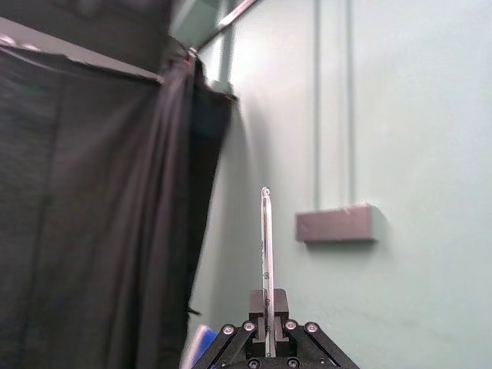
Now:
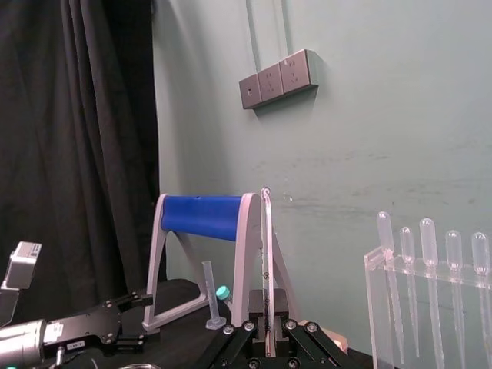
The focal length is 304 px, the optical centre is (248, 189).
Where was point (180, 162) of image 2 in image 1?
[218, 269]
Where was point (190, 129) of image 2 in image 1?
[236, 241]
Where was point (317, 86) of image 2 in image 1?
[376, 241]
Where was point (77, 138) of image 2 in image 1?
[131, 232]
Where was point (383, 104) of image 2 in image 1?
[450, 281]
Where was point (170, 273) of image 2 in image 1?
out of view
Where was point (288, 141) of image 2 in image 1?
[338, 285]
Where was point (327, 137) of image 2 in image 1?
[381, 296]
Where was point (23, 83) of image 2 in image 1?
[103, 174]
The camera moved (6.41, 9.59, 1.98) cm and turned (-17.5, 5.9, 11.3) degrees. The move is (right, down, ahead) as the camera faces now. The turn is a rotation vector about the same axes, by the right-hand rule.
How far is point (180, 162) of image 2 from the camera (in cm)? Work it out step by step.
Same point in image 1: (218, 269)
Lens distortion: small
With the camera's turn undone = (218, 269) rotated by (17.5, -5.9, -11.3) degrees = (195, 183)
Shift in y = 183 − 162 = 21 px
Pixels from centre = 183 − 189 = -6 px
Depth = (focal length × move down − pixels from centre × move ahead) ÷ shift = (304 × 9.59 − (-6) × 1.98) ÷ 21 = (2915.36 − (-11.88)) ÷ 21 = 2927.24 ÷ 21 = 139.4 cm
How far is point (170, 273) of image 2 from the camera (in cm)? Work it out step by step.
Same point in image 1: out of view, so can't triangulate
Estimated depth ≈ 155.4 cm
